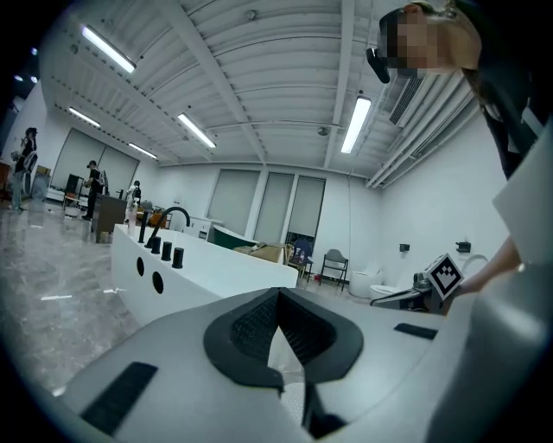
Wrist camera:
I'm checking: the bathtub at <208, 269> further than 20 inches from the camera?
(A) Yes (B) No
A
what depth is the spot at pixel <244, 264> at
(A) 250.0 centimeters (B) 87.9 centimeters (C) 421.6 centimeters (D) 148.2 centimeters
B
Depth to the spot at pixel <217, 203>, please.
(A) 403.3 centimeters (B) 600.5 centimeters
A
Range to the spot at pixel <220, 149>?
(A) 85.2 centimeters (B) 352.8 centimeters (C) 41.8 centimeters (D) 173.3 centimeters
B
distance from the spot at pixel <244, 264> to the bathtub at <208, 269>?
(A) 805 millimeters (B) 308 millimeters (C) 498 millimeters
B
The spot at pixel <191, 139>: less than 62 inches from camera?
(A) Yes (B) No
B
